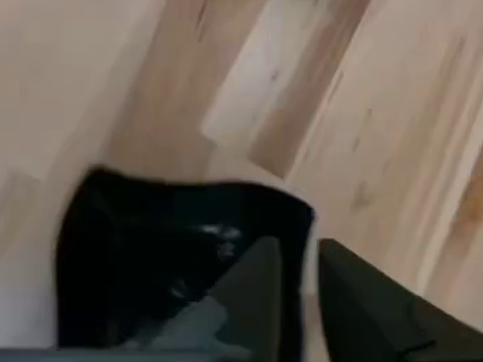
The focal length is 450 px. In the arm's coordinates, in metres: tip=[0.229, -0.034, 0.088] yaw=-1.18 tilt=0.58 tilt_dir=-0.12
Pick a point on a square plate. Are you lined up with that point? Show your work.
Square plate: at (171, 256)
Spot straight below the gripper: (227, 257)
Offset right in the picture ≈ -0.025 m
Offset up in the picture ≈ 0.000 m
Picture right, in the arm's axes = (cos(yaw), sin(yaw)) = (cos(-1.18), sin(-1.18)) = (0.381, -0.925)
Picture up, in the arm's axes = (-sin(yaw), cos(yaw)) = (0.925, 0.381)
Move = offset right × picture right + offset up × picture up = -0.025 × (0.381, -0.925) + 0.000 × (0.925, 0.381) = (-0.010, 0.023) m
Goal = tip + move = (0.229, -0.034) + (-0.010, 0.023) = (0.219, -0.011) m
Distance to move = √((-0.010)² + 0.023²) = 0.025 m
Lined up (within 0.02 m)? 0.025 ≥ 0.02, so no
